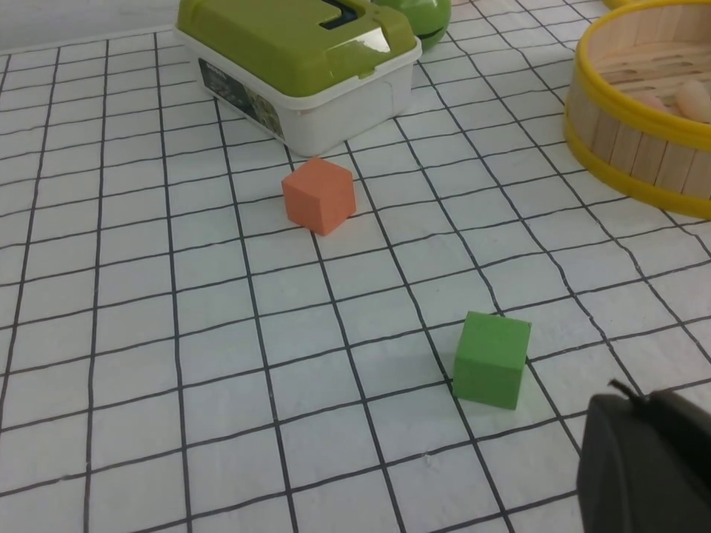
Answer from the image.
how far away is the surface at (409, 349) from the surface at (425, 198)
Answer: 14.3 cm
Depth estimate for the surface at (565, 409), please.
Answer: 35.0 cm
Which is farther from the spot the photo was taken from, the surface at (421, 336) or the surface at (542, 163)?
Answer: the surface at (542, 163)
